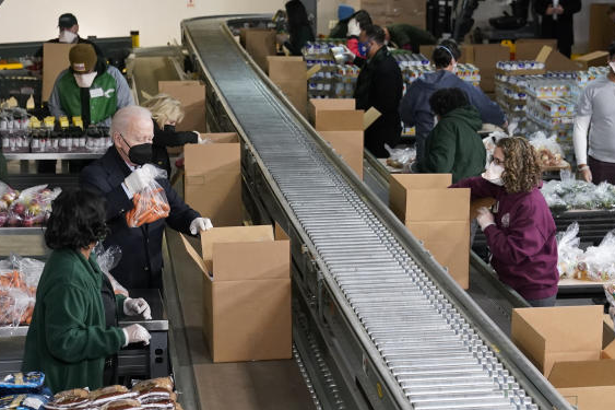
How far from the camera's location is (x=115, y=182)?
194 inches

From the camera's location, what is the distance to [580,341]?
347cm

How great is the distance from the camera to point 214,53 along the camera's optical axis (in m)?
9.27

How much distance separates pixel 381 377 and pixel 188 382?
1.16 m

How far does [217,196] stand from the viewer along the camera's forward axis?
575 cm

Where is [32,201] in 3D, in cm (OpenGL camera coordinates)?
(-136, 2, -595)

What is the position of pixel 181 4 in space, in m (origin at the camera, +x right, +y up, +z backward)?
(-1.75, 2.79, -16.80)

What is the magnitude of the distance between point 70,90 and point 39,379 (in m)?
4.49

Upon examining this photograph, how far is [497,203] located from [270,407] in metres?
1.75

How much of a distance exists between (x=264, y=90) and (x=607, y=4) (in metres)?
11.1

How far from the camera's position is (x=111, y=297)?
433cm

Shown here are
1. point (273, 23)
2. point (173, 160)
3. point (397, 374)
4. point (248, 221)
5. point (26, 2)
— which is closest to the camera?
point (397, 374)

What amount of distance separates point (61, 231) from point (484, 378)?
1.51 metres

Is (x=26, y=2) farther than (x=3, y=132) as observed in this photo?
Yes

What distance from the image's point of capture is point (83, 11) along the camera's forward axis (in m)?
16.5

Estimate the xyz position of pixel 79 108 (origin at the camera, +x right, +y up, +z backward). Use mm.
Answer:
(-1501, 632, -7911)

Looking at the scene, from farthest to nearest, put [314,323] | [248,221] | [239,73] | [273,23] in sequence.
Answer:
[273,23]
[239,73]
[248,221]
[314,323]

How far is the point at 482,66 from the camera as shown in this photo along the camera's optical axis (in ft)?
36.9

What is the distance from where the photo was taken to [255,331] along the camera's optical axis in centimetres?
423

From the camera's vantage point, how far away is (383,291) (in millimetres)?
3788

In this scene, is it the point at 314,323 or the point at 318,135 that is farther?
the point at 318,135

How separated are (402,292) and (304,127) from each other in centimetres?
278

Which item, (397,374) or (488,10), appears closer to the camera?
(397,374)
